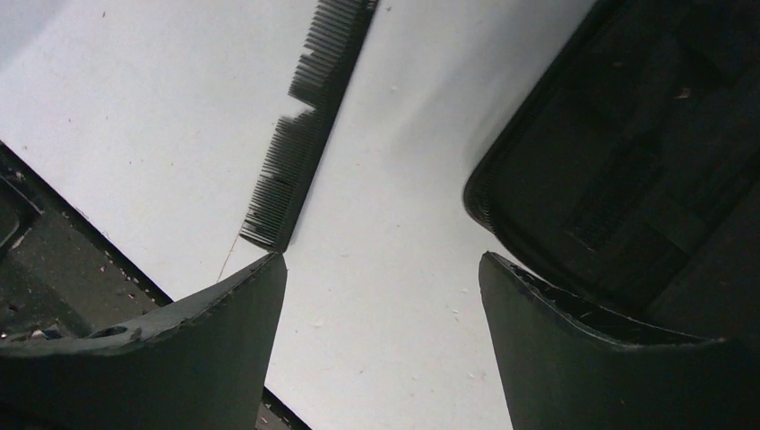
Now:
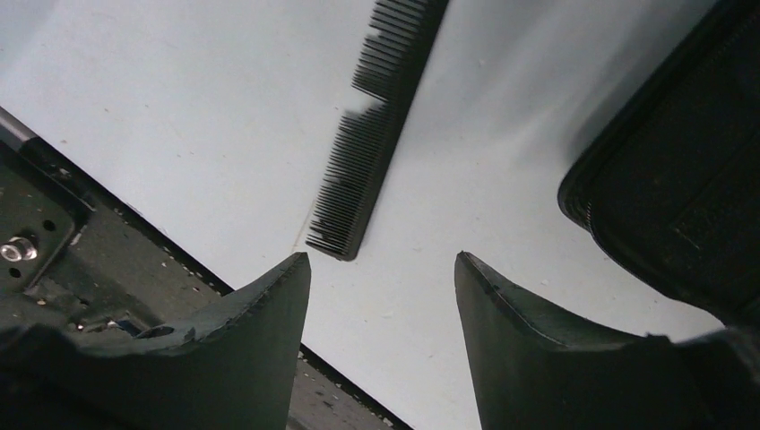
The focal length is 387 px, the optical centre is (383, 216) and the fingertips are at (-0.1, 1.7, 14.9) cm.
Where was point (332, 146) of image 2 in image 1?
[269, 145]
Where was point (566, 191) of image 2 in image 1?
[468, 193]
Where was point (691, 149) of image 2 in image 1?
[569, 160]
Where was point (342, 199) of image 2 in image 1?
[276, 193]
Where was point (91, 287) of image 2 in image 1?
[24, 292]
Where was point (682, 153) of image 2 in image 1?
[562, 163]
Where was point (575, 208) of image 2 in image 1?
[477, 209]
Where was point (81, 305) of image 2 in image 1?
[9, 311]
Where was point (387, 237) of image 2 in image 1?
[315, 238]
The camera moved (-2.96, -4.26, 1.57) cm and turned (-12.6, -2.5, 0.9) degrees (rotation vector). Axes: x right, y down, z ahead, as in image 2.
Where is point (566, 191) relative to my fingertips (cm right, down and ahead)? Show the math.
Same point in image 1: (468, 193)
Lens distortion: small
Without the rotation = (468, 193) rotated by (12.6, 2.5, -0.9) degrees = (489, 103)
Disparity in y = 103 - 191 = -88 px
Pixels from centre = 103 - 216 = -113 px
Depth = (focal length * move down - pixels from centre * move ahead) / disparity = (387 * (-4.26) - (-113) * 1.57) / (-88) = (-1648.62 - (-177.41)) / (-88) = -1471.21 / (-88) = 16.7 cm
Right of the camera = (x - centre x) * depth / focal length = (566 - 383) * 16.7 / 387 = 7.9 cm
Down from the camera = (y - centre y) * depth / focal length = (191 - 216) * 16.7 / 387 = -1.1 cm
From the fingertips = (right, down, depth) - fingertips = (7.9, -1.1, 16.7) - (-0.1, 1.7, 14.9) = (8.0, -2.8, 1.8) cm
Between the fingers? no
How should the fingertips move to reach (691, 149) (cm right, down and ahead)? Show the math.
Same point in image 1: (569, 160)
Lens distortion: small
Without the rotation = (569, 160) rotated by (12.6, 2.5, -0.9) degrees = (601, 63)
Disparity in x = 601 - 691 = -90 px
Pixels from centre = 601 - 383 = 218 px
Depth = (focal length * move right - pixels from centre * move ahead) / disparity = (387 * (-2.96) - 218 * 1.57) / (-90) = (-1145.52 - 342.26) / (-90) = -1487.78 / (-90) = 16.5 cm
Right of the camera ~ 13.3 cm
Down from the camera ~ -2.9 cm
From the fingertips = (right, down, depth) - fingertips = (13.3, -2.9, 16.5) - (-0.1, 1.7, 14.9) = (13.4, -4.6, 1.6) cm
Between the fingers? no
